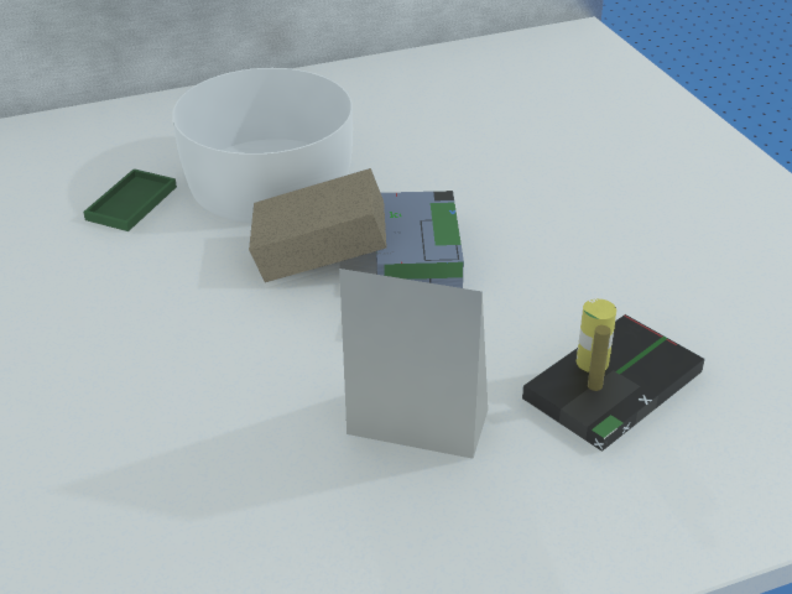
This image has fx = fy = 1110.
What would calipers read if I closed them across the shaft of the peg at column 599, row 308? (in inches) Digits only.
1.2
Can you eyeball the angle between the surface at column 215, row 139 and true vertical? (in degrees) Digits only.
10
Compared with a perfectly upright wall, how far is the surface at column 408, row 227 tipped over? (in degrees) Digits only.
90
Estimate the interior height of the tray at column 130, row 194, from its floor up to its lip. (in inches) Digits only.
0.3
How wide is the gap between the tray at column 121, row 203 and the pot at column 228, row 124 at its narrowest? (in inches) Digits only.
0.5
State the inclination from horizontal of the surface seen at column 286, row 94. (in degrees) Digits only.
87
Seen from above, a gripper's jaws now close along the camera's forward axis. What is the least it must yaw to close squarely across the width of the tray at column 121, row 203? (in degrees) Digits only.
67
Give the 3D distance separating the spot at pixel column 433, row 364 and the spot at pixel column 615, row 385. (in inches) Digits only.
7.7
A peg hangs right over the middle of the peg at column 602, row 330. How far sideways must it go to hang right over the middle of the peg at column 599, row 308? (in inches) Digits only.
1.3
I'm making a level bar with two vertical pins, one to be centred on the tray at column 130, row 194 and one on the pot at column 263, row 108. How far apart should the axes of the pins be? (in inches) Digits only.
6.3
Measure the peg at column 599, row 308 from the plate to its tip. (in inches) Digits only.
2.5
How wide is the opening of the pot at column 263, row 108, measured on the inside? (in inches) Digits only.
7.8
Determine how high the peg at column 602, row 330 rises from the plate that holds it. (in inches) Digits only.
2.5
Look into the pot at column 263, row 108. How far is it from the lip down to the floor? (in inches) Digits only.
3.6
